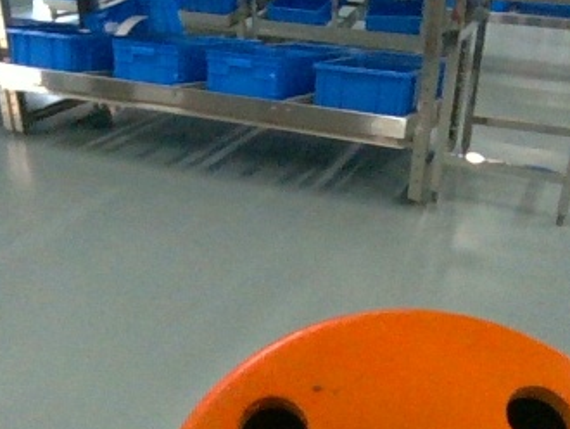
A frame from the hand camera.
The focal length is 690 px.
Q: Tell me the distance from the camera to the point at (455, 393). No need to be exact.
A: 8 centimeters
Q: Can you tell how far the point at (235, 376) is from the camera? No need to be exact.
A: 9 centimeters
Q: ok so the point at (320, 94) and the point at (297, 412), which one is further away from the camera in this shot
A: the point at (320, 94)
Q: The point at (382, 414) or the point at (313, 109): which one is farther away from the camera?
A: the point at (313, 109)
